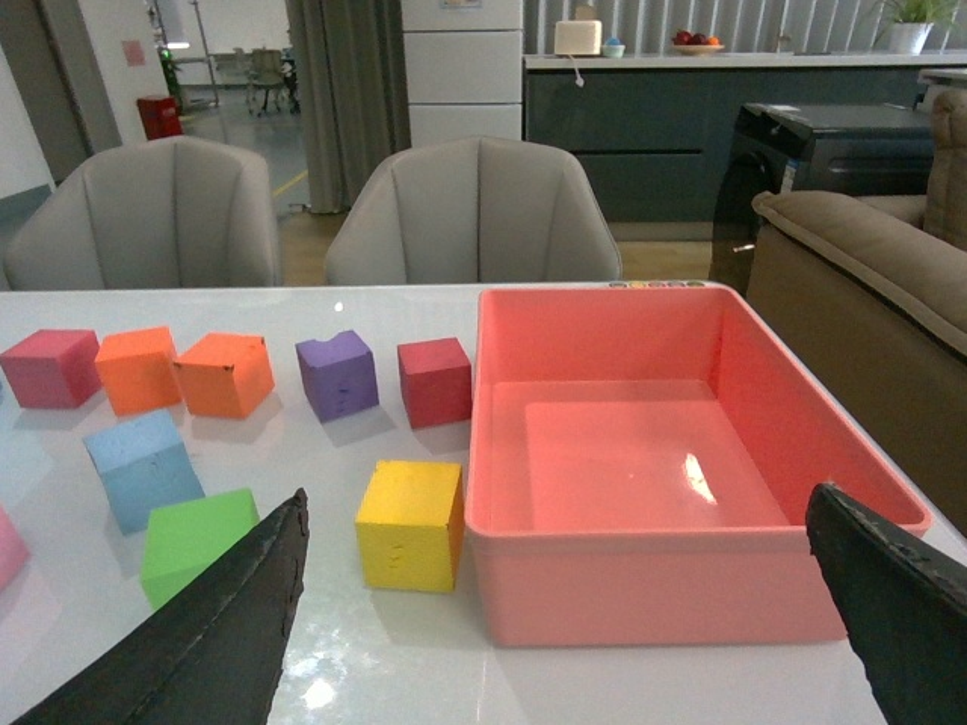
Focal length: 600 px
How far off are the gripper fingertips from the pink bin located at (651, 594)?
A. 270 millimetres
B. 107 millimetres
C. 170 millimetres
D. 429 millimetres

A

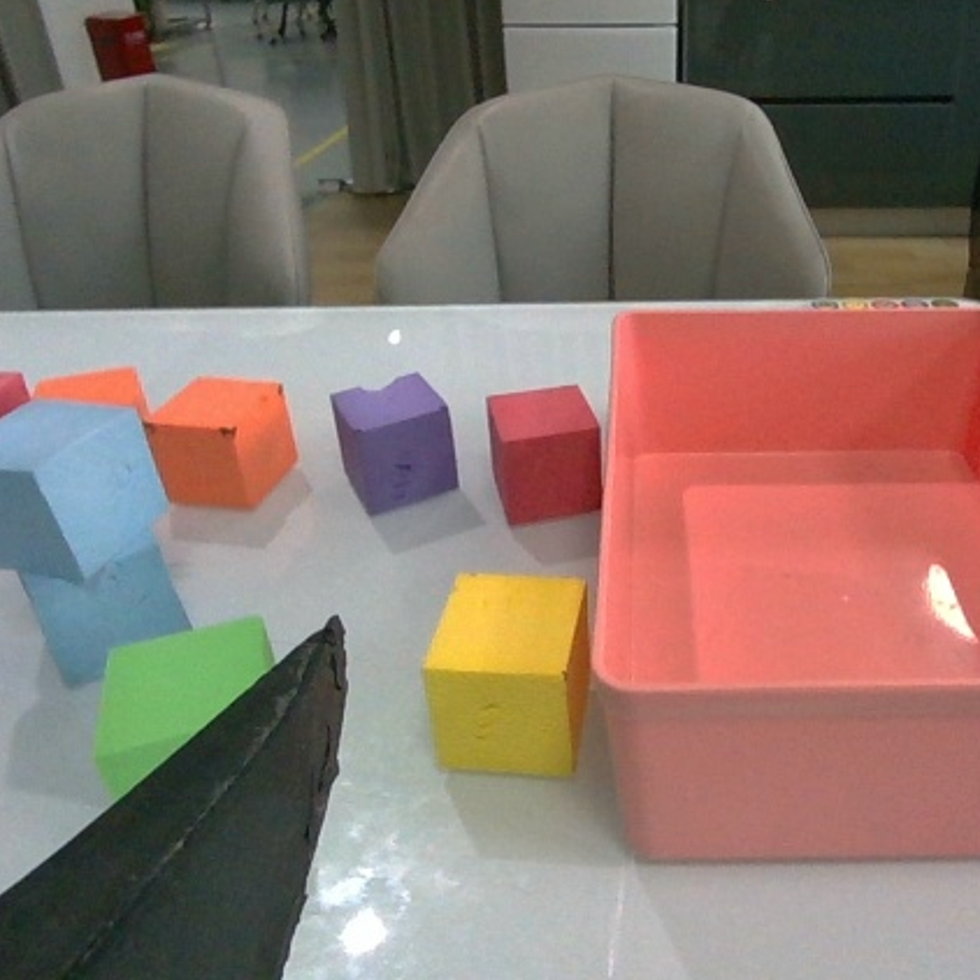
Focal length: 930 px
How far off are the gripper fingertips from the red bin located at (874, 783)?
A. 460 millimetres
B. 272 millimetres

B

